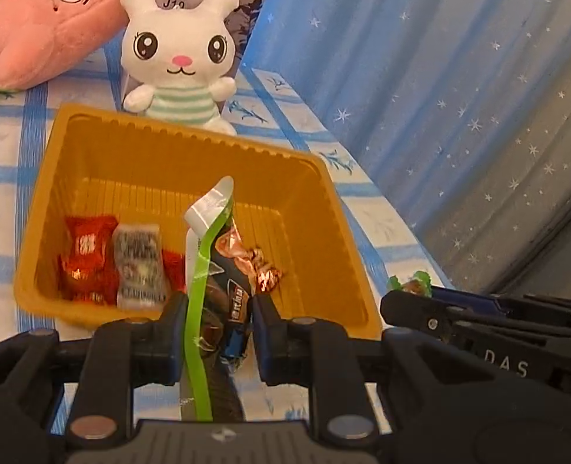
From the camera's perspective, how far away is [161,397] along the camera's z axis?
287 millimetres

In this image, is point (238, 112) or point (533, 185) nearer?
point (238, 112)

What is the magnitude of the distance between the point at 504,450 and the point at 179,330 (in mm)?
83

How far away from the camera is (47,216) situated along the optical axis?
27.2 centimetres

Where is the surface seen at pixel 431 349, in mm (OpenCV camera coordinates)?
(33, 26, 91)

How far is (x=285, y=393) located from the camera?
1.102 feet

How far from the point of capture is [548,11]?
769 mm

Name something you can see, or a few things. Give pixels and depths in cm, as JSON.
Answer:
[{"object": "white plush rabbit", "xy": [182, 64], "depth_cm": 41.0}, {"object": "green-edged snack packet", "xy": [211, 253], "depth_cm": 15.7}, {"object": "orange tray", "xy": [176, 153], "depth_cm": 40.1}, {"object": "pink plush", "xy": [40, 29], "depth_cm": 37.8}]

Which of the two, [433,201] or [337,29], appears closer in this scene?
[337,29]

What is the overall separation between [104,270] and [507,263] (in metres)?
1.276

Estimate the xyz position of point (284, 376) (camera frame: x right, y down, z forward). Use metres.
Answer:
(0.001, 0.035, 0.103)

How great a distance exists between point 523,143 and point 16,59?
3.850 ft

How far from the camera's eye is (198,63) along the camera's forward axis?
1.358ft

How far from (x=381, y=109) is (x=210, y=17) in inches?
20.26

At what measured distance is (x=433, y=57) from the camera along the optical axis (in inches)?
29.81

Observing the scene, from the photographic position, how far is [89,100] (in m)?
0.484

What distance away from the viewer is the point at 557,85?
0.951 m
